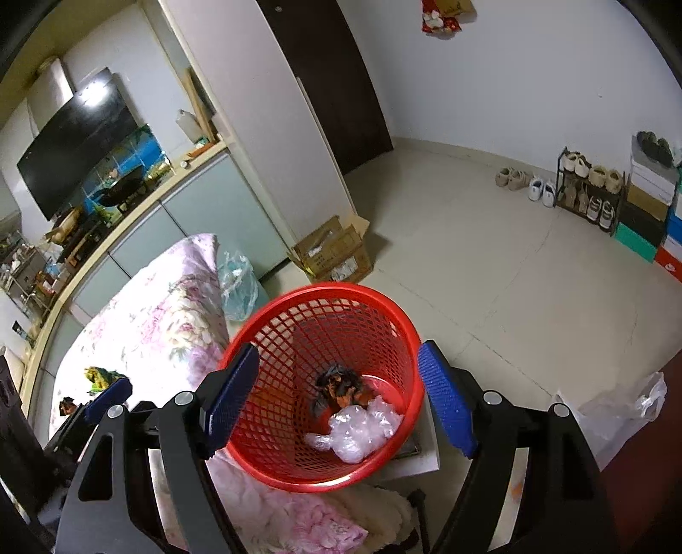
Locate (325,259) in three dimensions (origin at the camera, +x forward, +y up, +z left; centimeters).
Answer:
(104.5, 8.2, 5.2)

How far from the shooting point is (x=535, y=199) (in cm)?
109.7

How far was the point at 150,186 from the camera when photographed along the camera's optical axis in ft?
3.542

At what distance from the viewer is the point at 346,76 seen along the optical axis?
5.280 ft

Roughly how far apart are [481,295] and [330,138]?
1618 millimetres

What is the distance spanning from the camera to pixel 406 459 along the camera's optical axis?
0.344 m

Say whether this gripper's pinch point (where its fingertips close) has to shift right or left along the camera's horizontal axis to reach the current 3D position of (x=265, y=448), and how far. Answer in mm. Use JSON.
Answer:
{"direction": "left", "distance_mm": 75}

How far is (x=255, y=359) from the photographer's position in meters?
0.107

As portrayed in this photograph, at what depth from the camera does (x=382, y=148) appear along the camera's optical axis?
2119mm

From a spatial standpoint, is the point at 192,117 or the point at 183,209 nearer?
the point at 183,209

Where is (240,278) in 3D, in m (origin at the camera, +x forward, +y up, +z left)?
(1.073, 0.006, 0.420)

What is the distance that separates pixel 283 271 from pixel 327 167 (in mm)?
643

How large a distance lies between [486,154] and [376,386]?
70.13 inches

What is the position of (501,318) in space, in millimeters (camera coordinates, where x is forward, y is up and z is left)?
(819, -138, -596)

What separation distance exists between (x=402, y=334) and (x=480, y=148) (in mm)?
1844

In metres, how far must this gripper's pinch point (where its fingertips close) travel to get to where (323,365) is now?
0.221

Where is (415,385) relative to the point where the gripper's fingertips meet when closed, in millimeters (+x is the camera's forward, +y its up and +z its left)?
(45, -40, -55)

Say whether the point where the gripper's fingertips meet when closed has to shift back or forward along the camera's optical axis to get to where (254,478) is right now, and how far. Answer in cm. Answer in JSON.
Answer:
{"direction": "forward", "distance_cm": 3.7}

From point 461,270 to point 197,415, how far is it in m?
1.119

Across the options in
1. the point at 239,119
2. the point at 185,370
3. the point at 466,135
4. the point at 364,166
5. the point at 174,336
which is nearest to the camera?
the point at 185,370

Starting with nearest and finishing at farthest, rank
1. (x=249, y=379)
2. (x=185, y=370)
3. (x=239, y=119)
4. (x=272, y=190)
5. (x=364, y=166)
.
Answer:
(x=249, y=379), (x=185, y=370), (x=239, y=119), (x=272, y=190), (x=364, y=166)

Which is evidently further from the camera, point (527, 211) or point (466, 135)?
point (466, 135)

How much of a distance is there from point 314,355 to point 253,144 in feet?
2.660

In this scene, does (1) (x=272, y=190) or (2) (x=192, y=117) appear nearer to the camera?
(1) (x=272, y=190)

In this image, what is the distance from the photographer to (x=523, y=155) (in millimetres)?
1211

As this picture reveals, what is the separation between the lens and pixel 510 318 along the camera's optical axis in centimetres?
80.2

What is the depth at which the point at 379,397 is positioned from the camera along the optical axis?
330mm
